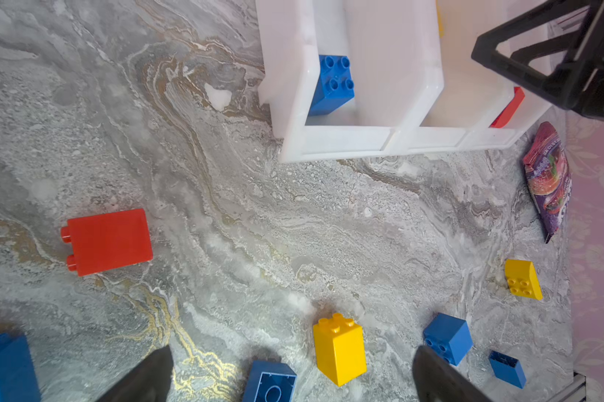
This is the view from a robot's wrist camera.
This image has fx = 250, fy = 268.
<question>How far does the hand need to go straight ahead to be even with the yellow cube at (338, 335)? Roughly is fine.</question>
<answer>3 in.</answer>
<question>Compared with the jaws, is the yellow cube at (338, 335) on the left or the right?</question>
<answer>Right.</answer>
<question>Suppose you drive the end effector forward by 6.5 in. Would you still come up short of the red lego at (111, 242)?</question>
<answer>No.</answer>
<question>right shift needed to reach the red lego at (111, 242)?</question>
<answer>No.</answer>
